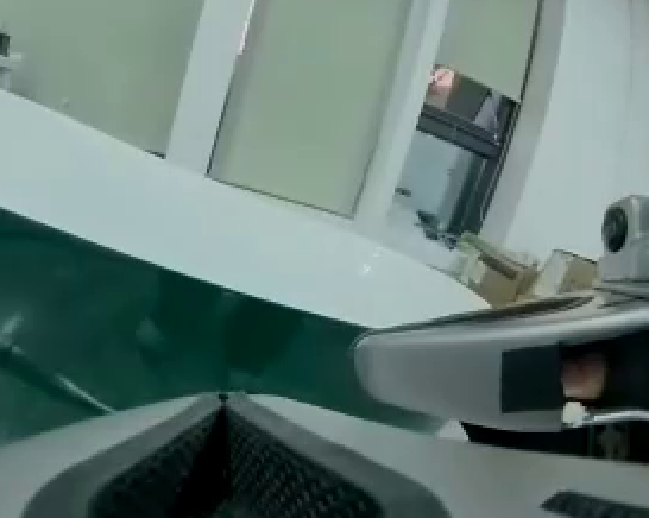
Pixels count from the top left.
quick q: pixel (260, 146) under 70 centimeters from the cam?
No.
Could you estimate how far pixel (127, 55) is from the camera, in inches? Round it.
55 inches.
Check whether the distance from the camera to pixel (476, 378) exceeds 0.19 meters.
No.
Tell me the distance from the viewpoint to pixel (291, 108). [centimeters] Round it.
168 centimeters from the camera.
